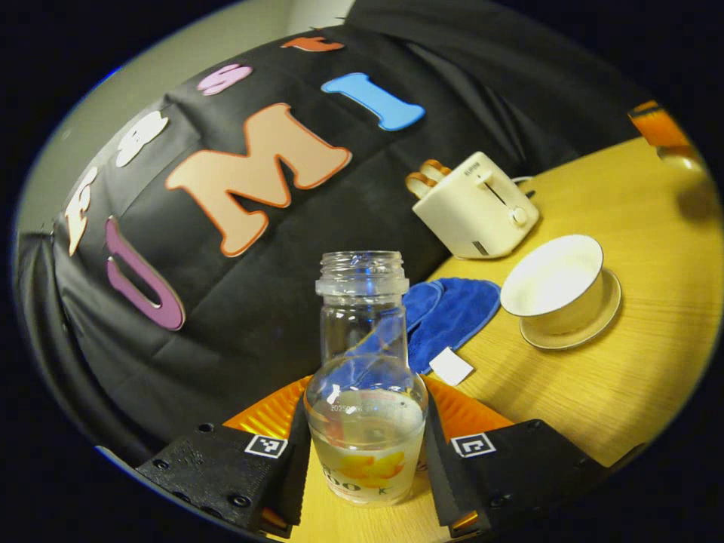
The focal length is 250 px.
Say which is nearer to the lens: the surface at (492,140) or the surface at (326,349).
The surface at (326,349).
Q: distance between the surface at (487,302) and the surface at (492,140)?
61 cm.
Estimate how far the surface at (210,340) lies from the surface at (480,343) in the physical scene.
56 cm.
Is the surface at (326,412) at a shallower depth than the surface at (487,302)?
Yes.
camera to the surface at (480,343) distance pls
23 cm.
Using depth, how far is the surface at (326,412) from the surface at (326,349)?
3 cm.
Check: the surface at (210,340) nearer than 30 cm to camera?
No.
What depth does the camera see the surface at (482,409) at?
8 cm.
